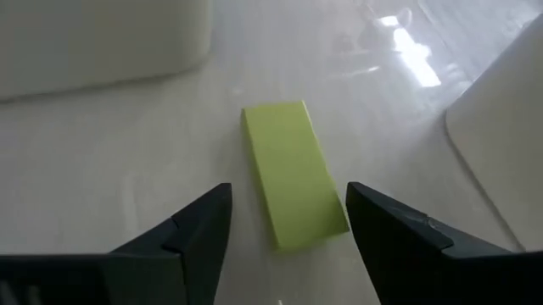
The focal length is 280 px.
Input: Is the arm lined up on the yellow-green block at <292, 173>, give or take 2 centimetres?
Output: Yep.
